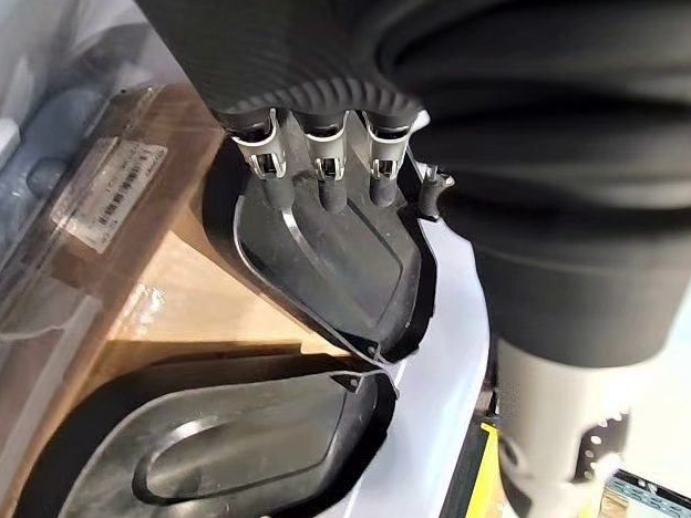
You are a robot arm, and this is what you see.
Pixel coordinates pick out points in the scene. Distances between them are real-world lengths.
Euclidean point (152,500)–point (264,254): 0.153 metres
nearer item, point (88,308) vs point (58,460): Point (58,460)
foreground pick, point (217,428) vs point (237,245): Point (237,245)
